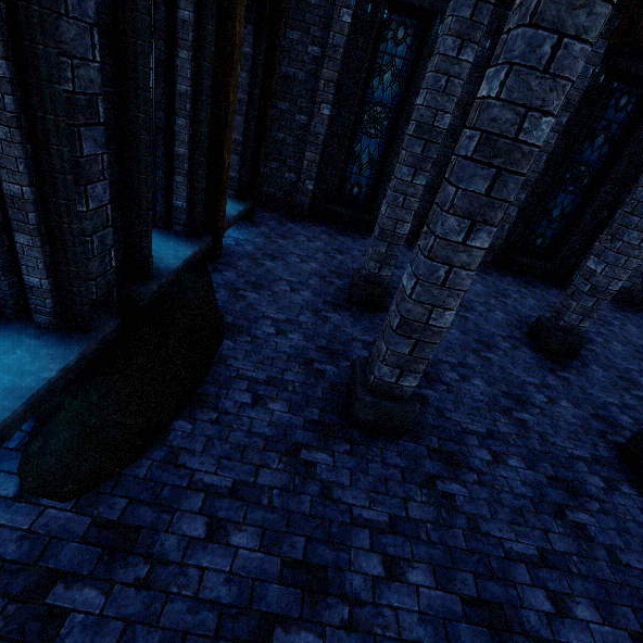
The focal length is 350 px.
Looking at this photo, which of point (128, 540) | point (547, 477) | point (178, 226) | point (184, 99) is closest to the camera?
point (128, 540)

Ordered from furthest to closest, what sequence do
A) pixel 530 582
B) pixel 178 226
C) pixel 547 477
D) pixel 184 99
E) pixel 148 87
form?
pixel 178 226, pixel 184 99, pixel 547 477, pixel 148 87, pixel 530 582

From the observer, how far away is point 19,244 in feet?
9.35

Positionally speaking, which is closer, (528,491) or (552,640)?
(552,640)

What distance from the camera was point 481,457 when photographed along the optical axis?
421cm

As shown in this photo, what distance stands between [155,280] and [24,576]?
3211mm

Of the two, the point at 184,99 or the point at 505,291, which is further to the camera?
the point at 505,291

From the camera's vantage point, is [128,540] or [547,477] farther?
[547,477]

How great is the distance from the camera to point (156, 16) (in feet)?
14.4

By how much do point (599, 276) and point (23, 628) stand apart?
8.35 m

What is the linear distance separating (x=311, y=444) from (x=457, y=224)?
8.59 feet

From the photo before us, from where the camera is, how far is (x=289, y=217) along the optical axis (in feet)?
34.4

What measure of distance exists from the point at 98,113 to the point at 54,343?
7.02 ft

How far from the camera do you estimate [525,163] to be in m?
2.65

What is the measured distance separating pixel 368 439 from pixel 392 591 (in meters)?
1.48

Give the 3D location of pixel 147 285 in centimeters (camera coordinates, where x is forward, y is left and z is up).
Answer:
(444, 223, 46)

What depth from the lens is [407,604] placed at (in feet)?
8.88

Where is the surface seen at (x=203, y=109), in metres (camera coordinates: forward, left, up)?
(4.99, 1.69, 3.03)

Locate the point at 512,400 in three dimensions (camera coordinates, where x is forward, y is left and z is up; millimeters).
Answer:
(5376, -2938, -1219)

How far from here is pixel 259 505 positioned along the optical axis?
3.06m

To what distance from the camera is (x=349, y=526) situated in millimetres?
3109

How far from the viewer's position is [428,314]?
3337mm

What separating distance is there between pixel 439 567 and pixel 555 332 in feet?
17.9
